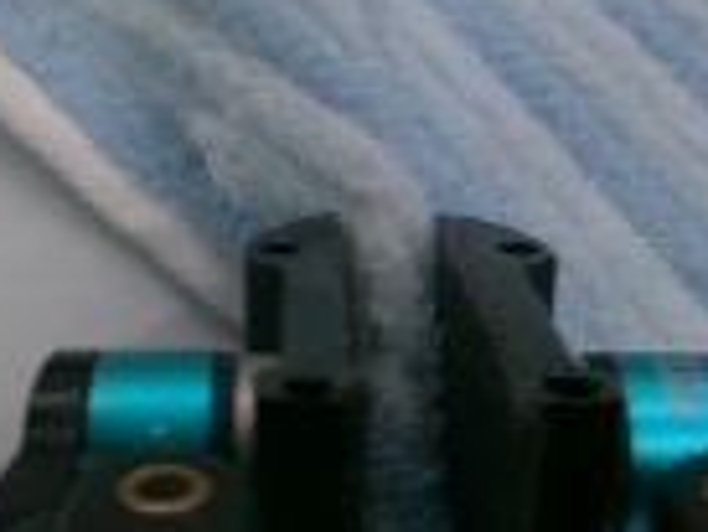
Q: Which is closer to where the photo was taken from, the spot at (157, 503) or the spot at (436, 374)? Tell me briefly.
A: It's the spot at (157, 503).
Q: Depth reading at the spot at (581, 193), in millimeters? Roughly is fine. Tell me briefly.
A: It's about 131 mm away.
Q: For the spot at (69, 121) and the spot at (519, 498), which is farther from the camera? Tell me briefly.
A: That's the spot at (69, 121).
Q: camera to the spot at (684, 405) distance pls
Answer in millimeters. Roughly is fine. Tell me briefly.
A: Around 79 mm.
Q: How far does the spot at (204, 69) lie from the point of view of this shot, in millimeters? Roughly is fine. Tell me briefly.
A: Roughly 111 mm.
